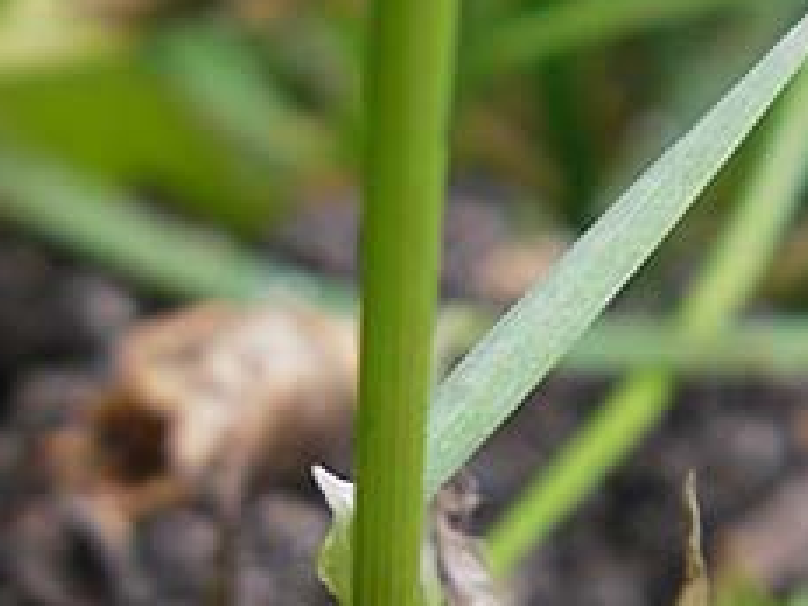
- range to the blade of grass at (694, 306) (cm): 13.5
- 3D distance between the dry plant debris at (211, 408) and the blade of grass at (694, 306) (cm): 1.8
